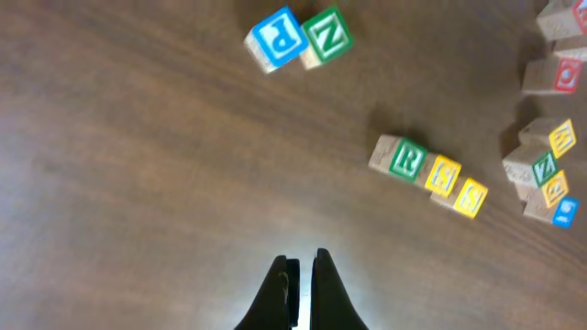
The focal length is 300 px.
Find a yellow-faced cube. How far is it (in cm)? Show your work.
Position in the image: (445, 170)
Edges: (435, 193), (450, 159)
Span in pixels = √((450 − 435)² + (193 − 159)²) = 37 px
Actual span ≈ 3.2 cm
Depth = focal length × actual span / span in pixels = 300 × 3.2 / 37 = 25.9 cm
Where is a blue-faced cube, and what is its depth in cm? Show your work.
Position in the image: (276, 41)
Edges: (263, 20), (290, 61)
Span in pixels = √((290 − 263)² + (61 − 20)²) = 49 px
Actual span ≈ 3.1 cm
Depth = focal length × actual span / span in pixels = 300 × 3.1 / 49 = 19.0 cm
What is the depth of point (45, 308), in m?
0.21
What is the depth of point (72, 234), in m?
0.21
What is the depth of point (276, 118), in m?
0.24
